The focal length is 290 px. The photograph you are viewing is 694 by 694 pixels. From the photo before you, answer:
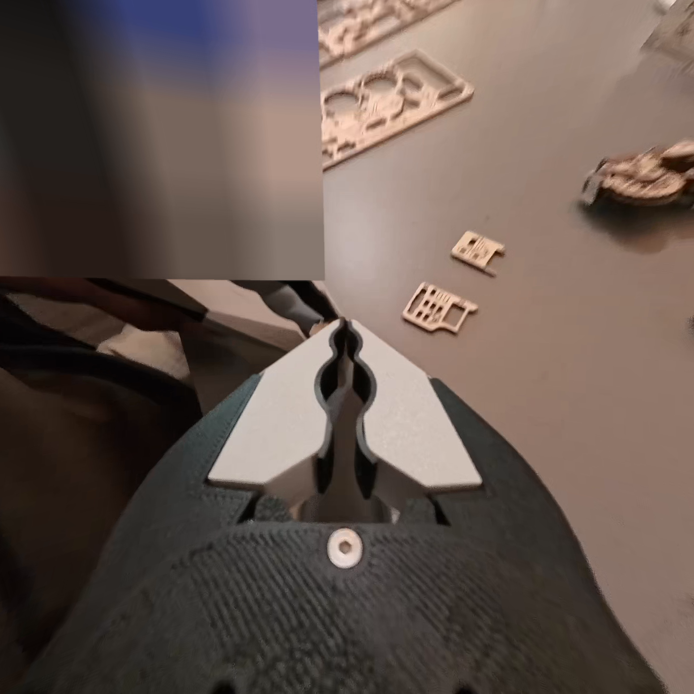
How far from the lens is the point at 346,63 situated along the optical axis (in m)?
0.302

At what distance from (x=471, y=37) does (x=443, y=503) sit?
0.433 metres

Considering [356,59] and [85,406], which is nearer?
[85,406]

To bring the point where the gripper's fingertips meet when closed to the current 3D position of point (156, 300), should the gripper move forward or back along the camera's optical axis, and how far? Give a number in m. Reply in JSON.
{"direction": "back", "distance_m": 0.030}

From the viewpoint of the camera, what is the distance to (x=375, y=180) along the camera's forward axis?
233 mm

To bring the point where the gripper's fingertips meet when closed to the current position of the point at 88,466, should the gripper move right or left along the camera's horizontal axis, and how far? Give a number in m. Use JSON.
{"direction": "left", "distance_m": 0.128}

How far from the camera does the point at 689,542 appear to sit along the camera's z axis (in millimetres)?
126

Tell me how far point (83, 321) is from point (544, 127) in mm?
1437

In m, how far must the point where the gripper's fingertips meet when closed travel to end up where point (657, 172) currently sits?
0.206

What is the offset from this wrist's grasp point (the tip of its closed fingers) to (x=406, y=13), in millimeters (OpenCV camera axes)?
(65, -350, 166)

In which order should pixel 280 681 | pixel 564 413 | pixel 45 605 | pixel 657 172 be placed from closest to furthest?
pixel 280 681 → pixel 45 605 → pixel 564 413 → pixel 657 172

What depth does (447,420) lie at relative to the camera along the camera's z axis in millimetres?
79

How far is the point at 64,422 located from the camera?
0.150 m

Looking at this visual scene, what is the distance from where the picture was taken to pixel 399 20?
0.323 meters

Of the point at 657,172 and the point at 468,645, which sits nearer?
the point at 468,645

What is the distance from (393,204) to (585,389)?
0.566 ft

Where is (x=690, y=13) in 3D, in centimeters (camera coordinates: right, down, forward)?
(25.7, -25.0, 21.8)

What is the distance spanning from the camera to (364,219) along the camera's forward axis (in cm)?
21.9

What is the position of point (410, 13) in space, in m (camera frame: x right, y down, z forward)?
(0.070, -0.366, 0.320)

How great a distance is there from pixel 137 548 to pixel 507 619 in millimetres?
62

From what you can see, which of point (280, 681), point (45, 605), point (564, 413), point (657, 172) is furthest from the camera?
point (657, 172)

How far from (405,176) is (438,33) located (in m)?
0.211

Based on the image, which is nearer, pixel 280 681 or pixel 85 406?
pixel 280 681

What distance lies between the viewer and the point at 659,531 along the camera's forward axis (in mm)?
128

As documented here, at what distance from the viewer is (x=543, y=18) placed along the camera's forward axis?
294 mm

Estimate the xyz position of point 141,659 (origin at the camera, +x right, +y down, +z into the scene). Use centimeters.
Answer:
(-2.7, 4.2, 3.9)

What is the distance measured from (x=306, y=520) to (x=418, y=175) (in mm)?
250
